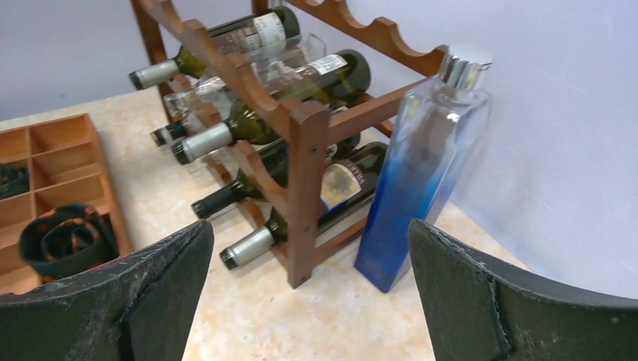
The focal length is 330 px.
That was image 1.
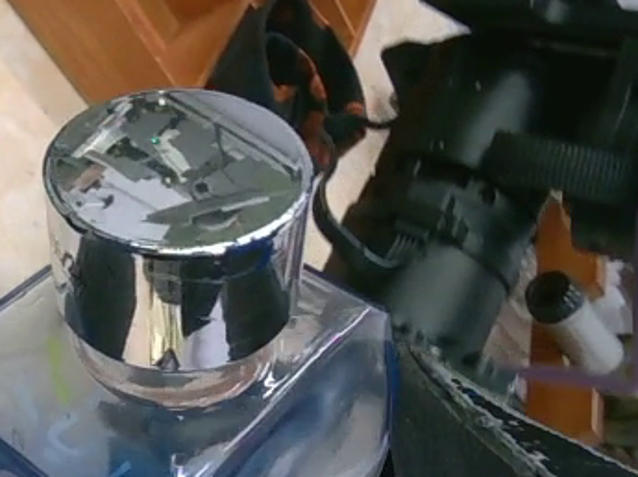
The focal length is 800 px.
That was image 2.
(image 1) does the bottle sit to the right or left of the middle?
right
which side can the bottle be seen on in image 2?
left
